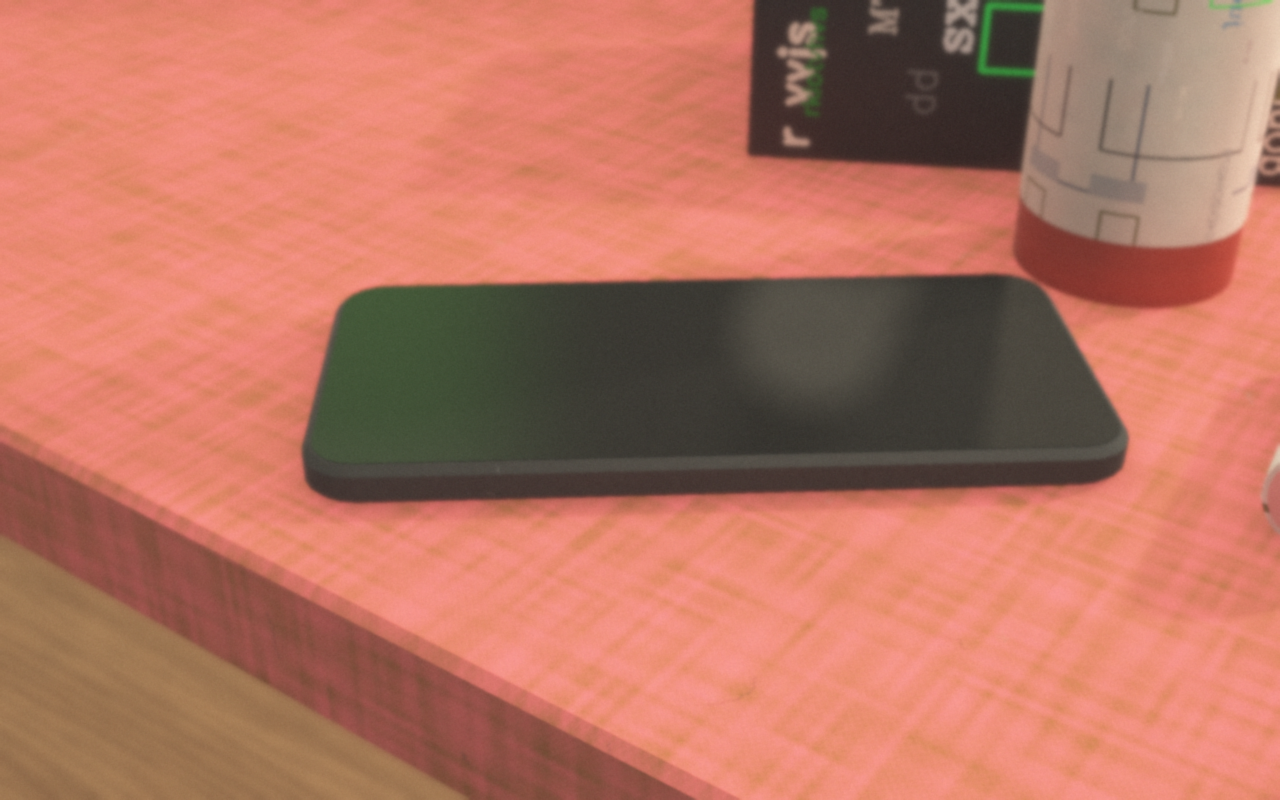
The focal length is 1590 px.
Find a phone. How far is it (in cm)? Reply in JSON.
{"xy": [704, 389], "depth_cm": 30.2}
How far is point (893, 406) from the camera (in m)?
0.297
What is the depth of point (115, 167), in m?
0.415
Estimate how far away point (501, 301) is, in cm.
33.3
